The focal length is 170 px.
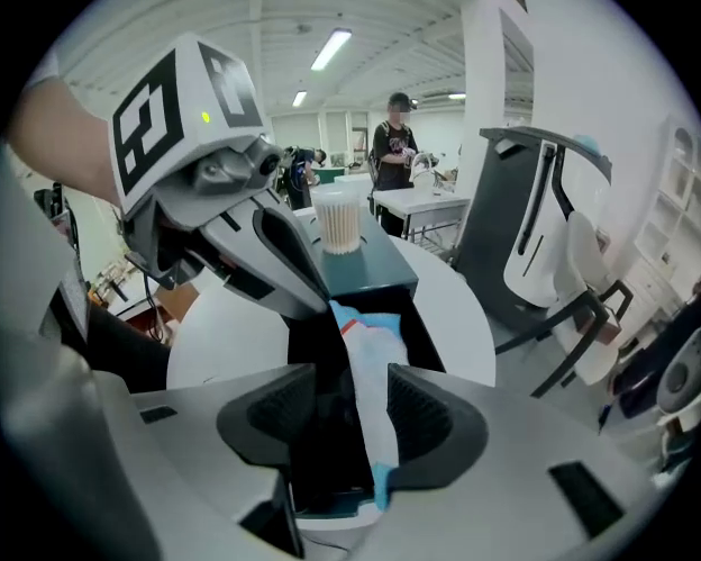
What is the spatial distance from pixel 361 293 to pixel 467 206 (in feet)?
5.342

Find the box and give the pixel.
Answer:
(315,442)

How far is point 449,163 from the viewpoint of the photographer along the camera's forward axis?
3.905 meters

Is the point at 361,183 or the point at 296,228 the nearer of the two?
the point at 296,228

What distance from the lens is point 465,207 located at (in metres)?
1.272

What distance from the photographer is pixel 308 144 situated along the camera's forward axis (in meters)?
4.243

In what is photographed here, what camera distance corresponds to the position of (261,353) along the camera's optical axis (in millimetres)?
207

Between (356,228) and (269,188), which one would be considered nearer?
(269,188)

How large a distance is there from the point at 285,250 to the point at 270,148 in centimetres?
8.9

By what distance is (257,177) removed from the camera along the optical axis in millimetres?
108

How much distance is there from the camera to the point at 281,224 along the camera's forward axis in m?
0.144

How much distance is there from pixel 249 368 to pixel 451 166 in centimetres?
581.5

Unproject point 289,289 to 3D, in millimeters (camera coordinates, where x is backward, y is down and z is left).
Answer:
(-112, 6, 42)

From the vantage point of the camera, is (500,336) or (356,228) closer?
(356,228)

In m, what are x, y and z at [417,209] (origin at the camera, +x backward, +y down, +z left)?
(-1.076, -0.486, -0.458)

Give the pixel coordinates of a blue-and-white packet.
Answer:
(370, 350)

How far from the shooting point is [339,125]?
14.298 ft

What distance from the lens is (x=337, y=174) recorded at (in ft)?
14.117

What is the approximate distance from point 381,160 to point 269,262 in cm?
158.4
